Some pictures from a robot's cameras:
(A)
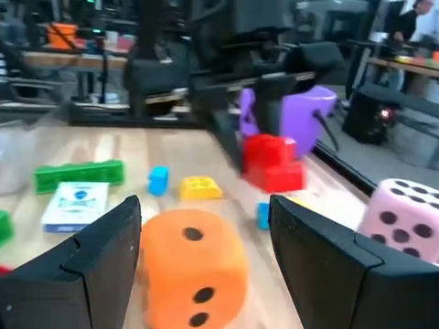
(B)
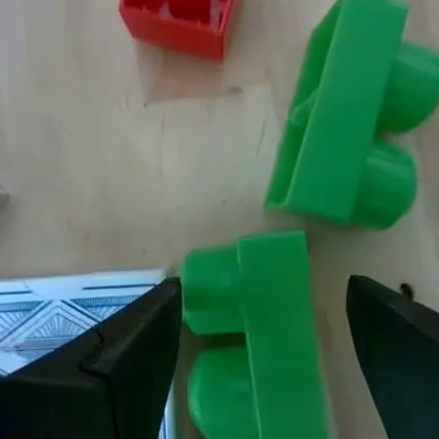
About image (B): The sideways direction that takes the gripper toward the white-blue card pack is left.
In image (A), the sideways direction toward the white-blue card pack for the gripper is left.
